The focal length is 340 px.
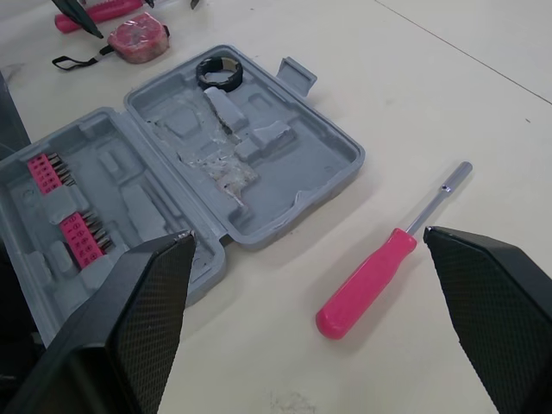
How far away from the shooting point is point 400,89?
0.315 meters

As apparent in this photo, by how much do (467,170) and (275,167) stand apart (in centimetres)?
14.8

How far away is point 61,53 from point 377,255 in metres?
0.410

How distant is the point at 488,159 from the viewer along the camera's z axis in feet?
0.878

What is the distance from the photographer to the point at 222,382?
0.200 meters

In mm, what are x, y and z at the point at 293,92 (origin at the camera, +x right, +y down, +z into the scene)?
(13, -98, 288)

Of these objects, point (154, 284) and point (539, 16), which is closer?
point (154, 284)

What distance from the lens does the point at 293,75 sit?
28.9 cm

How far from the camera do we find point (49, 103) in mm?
341

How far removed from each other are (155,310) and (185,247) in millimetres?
25

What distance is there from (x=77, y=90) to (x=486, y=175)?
0.392 metres

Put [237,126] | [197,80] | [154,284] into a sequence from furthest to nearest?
[197,80], [237,126], [154,284]

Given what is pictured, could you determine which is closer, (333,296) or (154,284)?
(154,284)

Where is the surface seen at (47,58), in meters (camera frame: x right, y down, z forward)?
(-0.263, -0.170, 0.381)

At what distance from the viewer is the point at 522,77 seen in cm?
31.3

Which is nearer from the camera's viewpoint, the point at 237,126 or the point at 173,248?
the point at 173,248

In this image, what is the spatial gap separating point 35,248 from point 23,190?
64mm

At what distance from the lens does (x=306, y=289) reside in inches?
8.83

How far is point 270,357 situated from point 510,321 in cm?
16.4

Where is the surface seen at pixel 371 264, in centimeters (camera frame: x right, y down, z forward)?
(5.9, 3.6, 21.4)

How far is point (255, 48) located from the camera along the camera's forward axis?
0.363m

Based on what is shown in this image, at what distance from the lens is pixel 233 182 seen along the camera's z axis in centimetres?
26.4

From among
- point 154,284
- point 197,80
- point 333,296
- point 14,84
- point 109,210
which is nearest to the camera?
point 154,284
